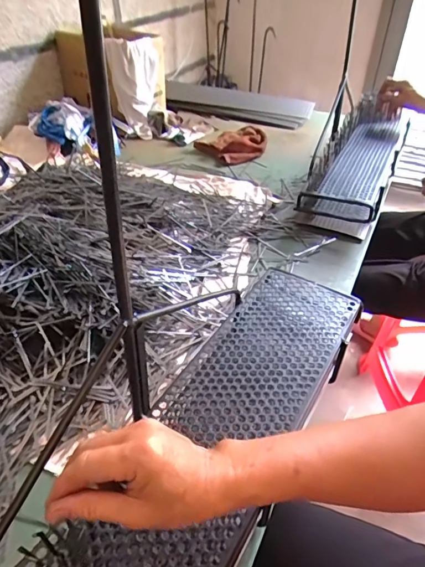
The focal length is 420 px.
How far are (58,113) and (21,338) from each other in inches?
34.44

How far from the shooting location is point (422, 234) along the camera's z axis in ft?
3.48

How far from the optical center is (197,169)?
1150 mm

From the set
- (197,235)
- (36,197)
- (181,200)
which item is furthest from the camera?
(181,200)

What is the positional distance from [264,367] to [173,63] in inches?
81.03

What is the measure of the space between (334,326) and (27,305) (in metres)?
0.43

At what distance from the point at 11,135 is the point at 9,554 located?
1174 mm

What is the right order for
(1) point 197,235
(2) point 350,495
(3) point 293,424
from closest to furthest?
(2) point 350,495 < (3) point 293,424 < (1) point 197,235

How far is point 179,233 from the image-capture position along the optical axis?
849 millimetres

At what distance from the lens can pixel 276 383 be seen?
1.560 ft

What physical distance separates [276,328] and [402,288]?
1.559ft

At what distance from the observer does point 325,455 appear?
0.32 meters

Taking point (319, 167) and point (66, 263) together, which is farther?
point (319, 167)

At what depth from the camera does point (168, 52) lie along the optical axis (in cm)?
207.6

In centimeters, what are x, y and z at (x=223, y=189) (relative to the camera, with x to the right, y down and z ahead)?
(2.7, -23.3, 103.2)

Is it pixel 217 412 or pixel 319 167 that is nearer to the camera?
pixel 217 412

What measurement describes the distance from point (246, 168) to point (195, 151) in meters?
0.17

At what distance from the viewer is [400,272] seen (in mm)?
930

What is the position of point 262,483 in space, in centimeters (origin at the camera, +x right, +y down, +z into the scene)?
(3.6, 14.5, 30.3)

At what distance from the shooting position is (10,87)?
4.147 ft

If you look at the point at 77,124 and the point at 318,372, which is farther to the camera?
the point at 77,124

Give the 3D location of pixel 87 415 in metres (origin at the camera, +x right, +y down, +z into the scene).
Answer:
(-0.160, 0.169, 0.534)

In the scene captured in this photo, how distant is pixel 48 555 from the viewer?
0.34 meters
